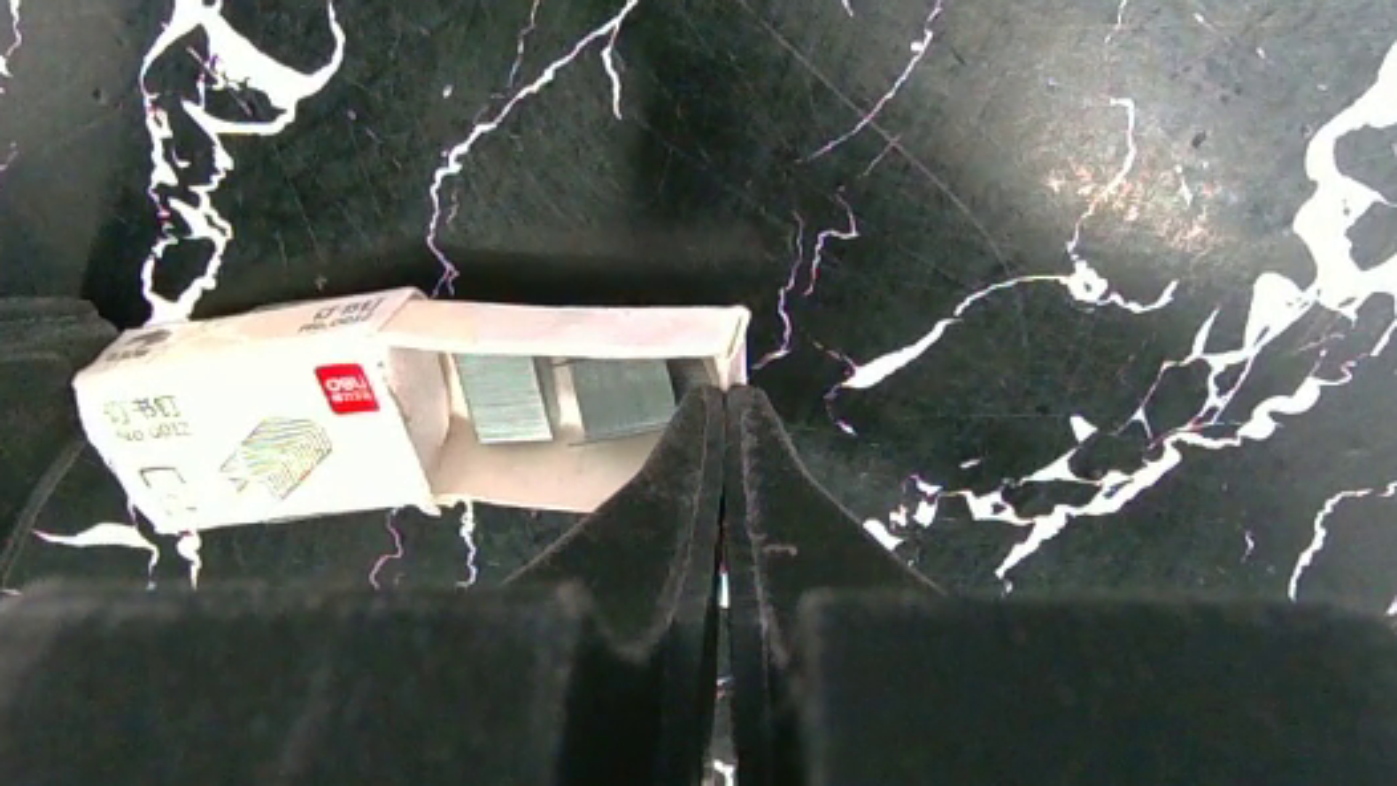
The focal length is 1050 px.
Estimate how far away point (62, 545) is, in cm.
19.9
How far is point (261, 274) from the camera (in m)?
0.166
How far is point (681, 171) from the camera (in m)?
0.151
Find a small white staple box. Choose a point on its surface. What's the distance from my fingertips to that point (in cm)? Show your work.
Where the fingertips would meet: at (726, 417), depth ≈ 14.9 cm
Small white staple box: at (325, 407), depth ≈ 15.1 cm
Ahead = object depth - fingertip depth = 15.1 - 14.9 = 0.2 cm
Right of the fingertips ≈ -5.9 cm
Down from the fingertips ≈ -0.1 cm
Total distance = √(ahead² + right² + down²) = √(0.2² + (-5.9)² + (-0.1)²) = 5.9 cm
